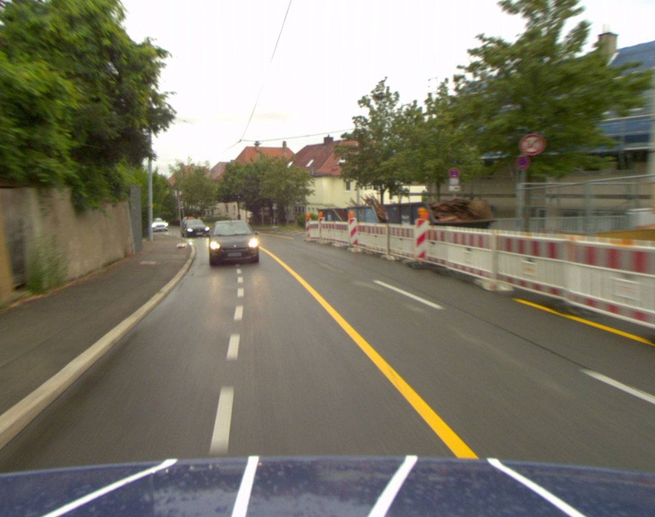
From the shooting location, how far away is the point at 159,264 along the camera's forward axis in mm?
14925

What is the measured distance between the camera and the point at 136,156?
1126cm

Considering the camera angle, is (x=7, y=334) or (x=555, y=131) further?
(x=555, y=131)

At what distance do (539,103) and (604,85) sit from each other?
1718 mm

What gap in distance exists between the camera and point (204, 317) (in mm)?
7754

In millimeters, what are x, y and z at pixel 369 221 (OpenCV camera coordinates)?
(1481, -1528, 19155)

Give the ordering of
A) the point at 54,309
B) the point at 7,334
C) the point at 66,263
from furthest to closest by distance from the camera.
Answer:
the point at 66,263 > the point at 54,309 > the point at 7,334

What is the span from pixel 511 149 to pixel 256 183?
33.0 metres

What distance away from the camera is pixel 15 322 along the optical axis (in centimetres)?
670

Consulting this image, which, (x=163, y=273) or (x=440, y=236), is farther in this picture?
(x=163, y=273)

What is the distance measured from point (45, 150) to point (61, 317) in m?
3.25

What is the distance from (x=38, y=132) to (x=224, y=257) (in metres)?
7.40

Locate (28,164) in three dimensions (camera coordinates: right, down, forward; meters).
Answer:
(-5.67, -1.75, 7.91)

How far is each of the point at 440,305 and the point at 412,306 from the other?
0.48m

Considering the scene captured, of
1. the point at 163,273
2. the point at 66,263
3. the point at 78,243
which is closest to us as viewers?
the point at 66,263

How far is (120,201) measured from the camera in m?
15.2

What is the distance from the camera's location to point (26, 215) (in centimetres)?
819

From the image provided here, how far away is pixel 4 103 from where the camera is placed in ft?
23.1

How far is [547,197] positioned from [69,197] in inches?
829

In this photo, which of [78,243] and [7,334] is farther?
[78,243]

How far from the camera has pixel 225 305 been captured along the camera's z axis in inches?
346

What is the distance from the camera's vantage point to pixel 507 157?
16.4 meters

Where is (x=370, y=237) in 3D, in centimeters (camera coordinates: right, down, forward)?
(134, -79, 1687)
